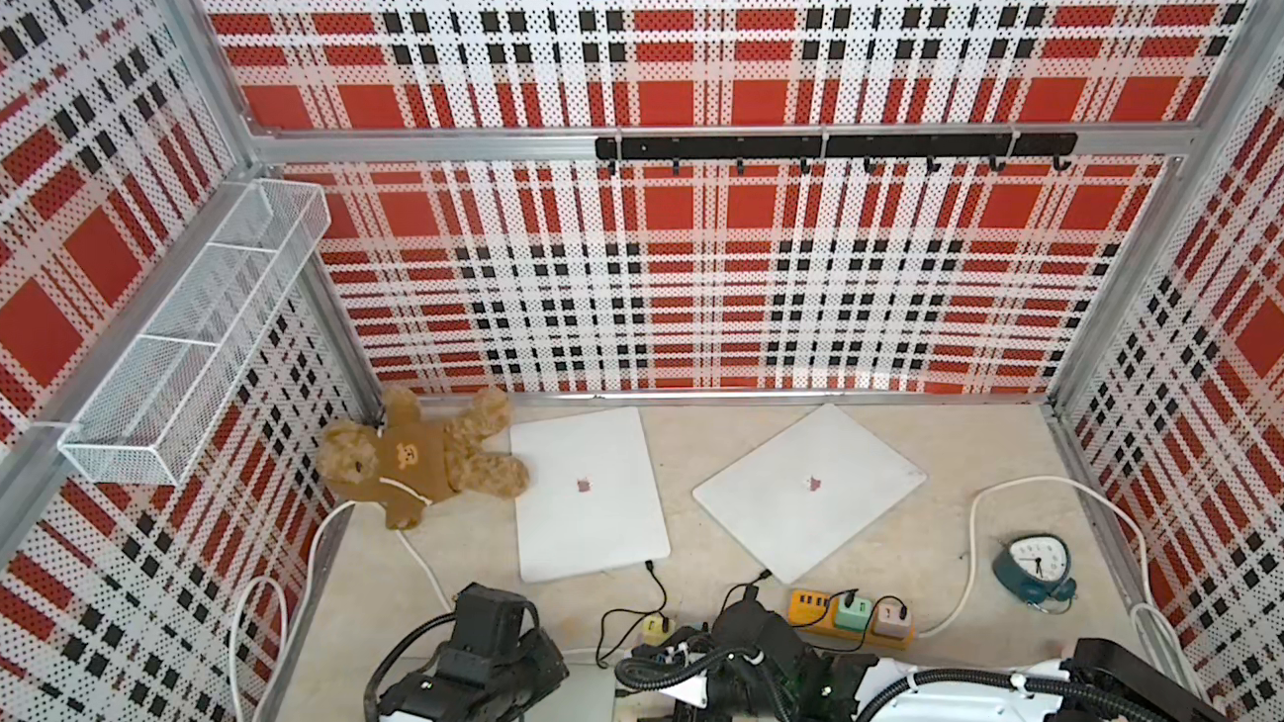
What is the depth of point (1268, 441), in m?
0.836
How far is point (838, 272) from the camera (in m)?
1.104
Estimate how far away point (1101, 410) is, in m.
1.171
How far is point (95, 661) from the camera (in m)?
0.695
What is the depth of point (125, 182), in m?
0.731
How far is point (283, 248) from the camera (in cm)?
81.3
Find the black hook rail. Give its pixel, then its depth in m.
(741, 149), 0.897 m
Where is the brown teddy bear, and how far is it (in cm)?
(406, 461), 104.7 cm
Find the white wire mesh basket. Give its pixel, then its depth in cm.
(148, 419), 69.5 cm
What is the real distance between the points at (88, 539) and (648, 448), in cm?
69.3
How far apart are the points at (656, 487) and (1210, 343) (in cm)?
76.5
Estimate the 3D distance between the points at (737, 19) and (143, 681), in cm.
96.2
